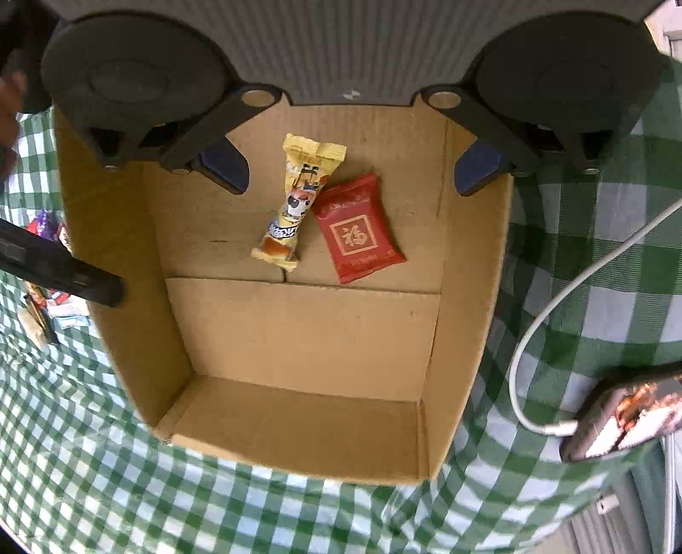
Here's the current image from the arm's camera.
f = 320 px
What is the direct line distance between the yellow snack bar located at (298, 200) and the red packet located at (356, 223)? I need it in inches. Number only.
1.8

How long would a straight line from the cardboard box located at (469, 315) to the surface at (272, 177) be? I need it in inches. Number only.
6.8

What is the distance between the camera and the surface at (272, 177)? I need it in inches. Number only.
9.2

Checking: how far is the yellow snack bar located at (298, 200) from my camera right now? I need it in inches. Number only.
8.2

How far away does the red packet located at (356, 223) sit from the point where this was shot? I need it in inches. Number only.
9.0

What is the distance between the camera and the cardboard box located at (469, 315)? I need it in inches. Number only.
7.0

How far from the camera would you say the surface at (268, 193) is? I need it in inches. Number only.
9.4

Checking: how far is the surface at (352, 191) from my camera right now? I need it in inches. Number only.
8.7

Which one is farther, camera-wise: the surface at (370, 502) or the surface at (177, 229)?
surface at (370, 502)

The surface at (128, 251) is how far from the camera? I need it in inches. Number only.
9.0

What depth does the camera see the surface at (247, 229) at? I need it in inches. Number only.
9.9

